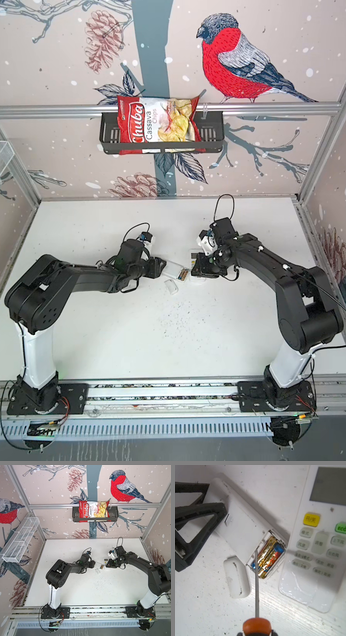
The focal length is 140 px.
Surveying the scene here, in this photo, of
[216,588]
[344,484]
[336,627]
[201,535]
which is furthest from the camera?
[216,588]

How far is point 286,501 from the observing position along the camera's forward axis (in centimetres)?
14.8

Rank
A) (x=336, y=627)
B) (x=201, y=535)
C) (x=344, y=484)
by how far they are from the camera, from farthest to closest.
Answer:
(x=201, y=535)
(x=336, y=627)
(x=344, y=484)

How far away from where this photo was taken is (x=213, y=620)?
226mm

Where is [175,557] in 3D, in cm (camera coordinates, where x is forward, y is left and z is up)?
(14.2, 9.0, -0.7)

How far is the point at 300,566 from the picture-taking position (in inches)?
5.13

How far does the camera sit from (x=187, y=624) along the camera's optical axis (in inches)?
10.59

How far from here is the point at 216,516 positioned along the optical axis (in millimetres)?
159

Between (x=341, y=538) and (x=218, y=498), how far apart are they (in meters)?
0.143

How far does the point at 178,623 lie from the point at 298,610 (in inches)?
10.88

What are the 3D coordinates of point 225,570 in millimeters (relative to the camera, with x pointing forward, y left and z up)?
(188, 48, -26)

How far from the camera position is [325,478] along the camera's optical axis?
0.116m

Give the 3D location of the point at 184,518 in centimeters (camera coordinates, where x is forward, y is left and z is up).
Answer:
(13.6, 7.5, 2.9)

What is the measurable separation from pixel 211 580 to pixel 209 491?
12.6 centimetres

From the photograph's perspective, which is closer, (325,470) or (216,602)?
(325,470)

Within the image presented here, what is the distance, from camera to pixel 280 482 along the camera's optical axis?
149mm

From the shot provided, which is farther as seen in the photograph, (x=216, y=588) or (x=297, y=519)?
(x=216, y=588)

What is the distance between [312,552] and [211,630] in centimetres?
21.9

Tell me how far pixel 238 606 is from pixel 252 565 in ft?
0.242

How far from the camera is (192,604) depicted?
0.253 meters

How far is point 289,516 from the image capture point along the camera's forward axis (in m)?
0.148

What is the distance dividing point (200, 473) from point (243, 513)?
0.108 meters

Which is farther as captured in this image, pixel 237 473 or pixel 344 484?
pixel 237 473
